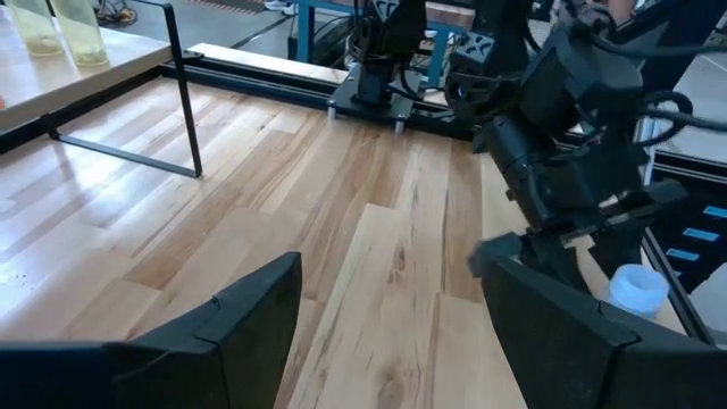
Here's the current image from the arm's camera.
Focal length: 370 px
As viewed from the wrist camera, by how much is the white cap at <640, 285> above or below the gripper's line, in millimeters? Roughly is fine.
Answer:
93 millimetres down
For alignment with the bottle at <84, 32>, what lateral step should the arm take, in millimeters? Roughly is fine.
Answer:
219 millimetres to the left
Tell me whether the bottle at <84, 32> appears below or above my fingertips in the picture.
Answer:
above
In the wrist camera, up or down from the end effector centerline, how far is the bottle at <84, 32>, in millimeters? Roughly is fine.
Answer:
86 millimetres up
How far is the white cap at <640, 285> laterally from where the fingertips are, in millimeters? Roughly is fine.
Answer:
195 millimetres to the right
